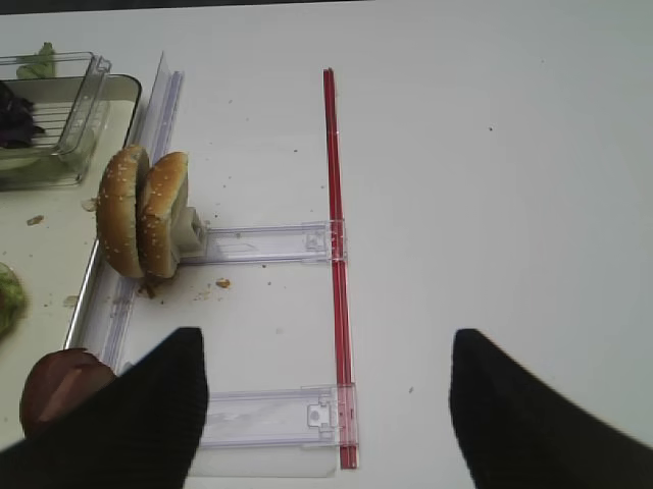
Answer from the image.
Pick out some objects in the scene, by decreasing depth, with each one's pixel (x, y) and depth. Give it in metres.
green lettuce: [41, 64], 0.513 m
clear plastic container: [71, 111], 0.447 m
beige tray: [47, 236], 0.416 m
sesame seed bun: [163, 197], 0.329 m
sesame seed bun: [122, 178], 0.320 m
red strip: [348, 457], 0.312 m

